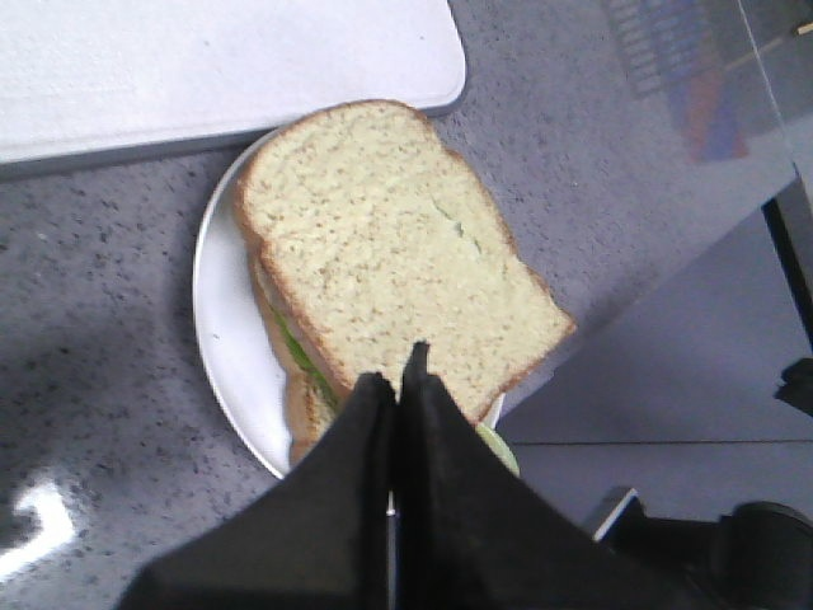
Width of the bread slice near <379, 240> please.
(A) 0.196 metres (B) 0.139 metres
B
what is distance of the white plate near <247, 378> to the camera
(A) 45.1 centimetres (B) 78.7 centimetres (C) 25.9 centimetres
C
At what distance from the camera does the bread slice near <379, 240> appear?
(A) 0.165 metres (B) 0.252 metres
B
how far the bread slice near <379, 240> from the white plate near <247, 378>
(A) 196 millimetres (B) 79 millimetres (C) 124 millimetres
B
